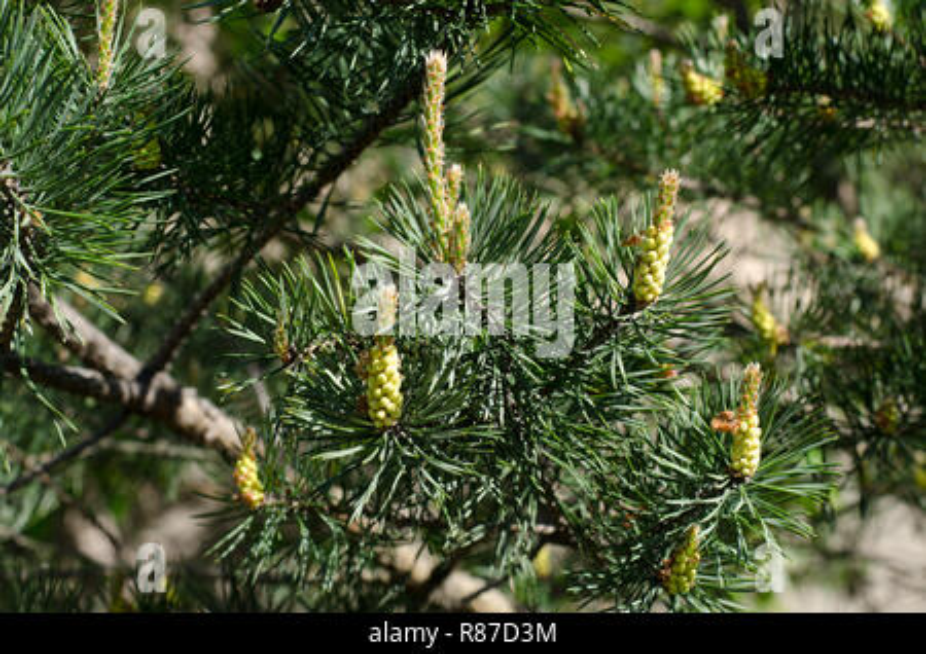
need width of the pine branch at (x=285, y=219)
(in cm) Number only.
1.1
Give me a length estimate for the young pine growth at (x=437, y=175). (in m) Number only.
0.087
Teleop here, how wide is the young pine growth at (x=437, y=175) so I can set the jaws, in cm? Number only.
1.4
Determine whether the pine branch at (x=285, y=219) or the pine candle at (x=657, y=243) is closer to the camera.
pine candle
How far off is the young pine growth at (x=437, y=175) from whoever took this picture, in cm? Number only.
54.8
